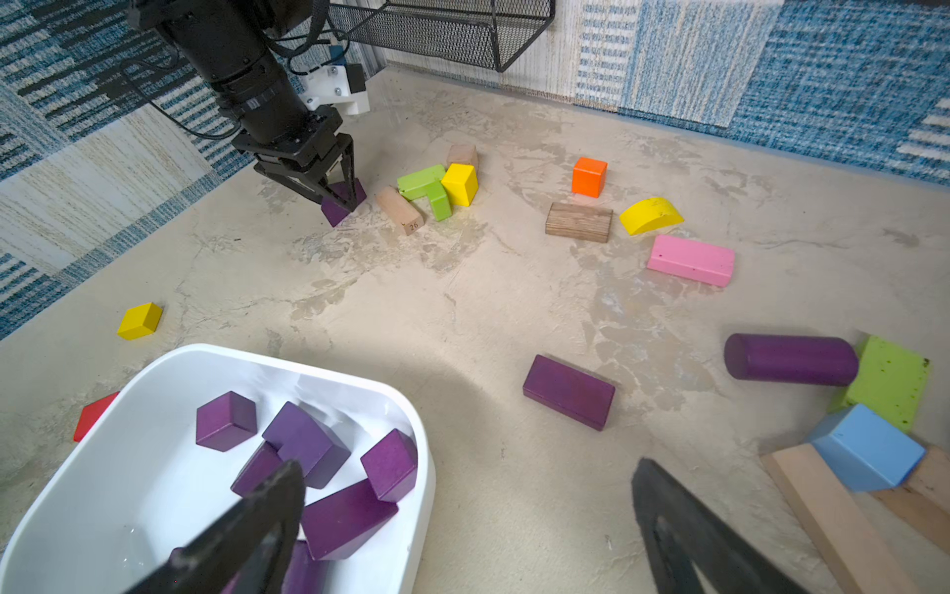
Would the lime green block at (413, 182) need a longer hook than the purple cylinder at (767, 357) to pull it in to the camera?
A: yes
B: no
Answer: A: yes
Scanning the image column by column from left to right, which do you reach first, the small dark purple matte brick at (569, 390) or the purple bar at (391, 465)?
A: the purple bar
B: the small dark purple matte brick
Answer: A: the purple bar
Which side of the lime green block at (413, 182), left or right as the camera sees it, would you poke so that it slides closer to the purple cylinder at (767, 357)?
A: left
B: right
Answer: A: left
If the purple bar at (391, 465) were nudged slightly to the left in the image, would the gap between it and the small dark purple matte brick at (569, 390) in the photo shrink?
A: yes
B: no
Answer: B: no
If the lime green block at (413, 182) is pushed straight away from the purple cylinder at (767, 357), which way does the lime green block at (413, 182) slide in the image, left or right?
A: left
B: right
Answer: A: left
